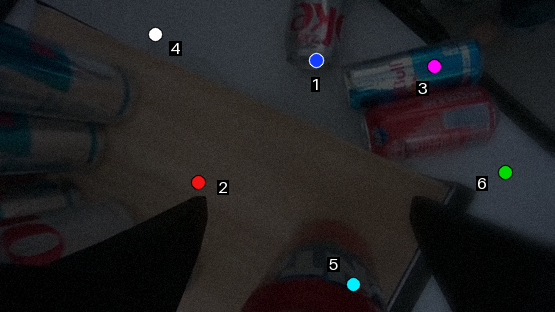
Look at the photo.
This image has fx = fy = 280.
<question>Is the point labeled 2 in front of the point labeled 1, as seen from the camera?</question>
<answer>yes</answer>
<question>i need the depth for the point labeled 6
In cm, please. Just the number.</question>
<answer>31.6</answer>
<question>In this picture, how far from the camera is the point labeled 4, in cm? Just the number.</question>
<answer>40.8</answer>
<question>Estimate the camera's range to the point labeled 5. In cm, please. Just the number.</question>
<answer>11.2</answer>
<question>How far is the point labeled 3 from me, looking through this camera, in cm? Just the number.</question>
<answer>28.3</answer>
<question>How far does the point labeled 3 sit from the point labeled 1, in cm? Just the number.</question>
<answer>12.3</answer>
